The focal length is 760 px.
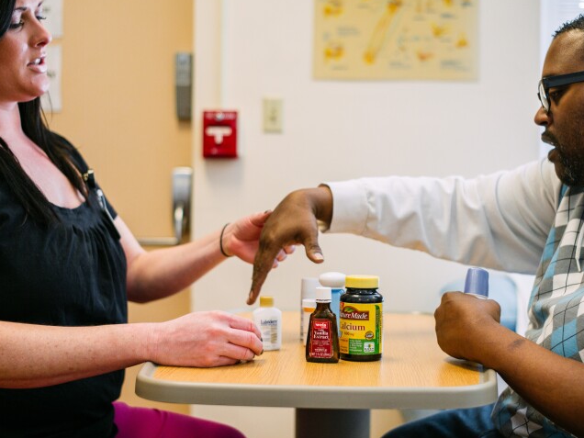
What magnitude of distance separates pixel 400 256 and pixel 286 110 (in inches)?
27.9

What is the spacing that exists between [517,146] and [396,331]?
124 cm

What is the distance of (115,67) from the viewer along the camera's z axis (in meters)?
3.18

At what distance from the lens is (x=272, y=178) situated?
114 inches

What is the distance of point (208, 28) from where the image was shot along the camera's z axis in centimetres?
289

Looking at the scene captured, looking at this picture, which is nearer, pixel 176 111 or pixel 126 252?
pixel 126 252

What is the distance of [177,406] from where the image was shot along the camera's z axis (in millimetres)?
3142

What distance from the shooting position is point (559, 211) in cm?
173

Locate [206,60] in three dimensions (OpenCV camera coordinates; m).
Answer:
(-0.33, -0.61, 2.89)

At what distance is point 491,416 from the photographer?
1597mm

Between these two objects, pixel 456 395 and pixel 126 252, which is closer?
pixel 456 395

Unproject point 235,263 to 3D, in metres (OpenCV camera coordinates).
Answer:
(-0.22, 0.17, 2.92)

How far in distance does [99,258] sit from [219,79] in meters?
1.28

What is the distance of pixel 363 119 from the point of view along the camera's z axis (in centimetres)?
287

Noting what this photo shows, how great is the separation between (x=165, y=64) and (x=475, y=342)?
84.4 inches

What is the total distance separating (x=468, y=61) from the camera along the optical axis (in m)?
2.82

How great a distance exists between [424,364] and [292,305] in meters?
1.48

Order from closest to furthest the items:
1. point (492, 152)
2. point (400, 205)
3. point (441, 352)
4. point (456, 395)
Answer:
point (456, 395)
point (441, 352)
point (400, 205)
point (492, 152)

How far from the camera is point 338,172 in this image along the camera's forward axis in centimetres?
288

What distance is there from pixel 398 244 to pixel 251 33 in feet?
4.00

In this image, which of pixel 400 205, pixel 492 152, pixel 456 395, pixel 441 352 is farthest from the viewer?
pixel 492 152

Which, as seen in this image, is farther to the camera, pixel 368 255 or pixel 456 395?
pixel 368 255

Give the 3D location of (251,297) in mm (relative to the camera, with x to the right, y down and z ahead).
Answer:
(-94, 180, 1757)
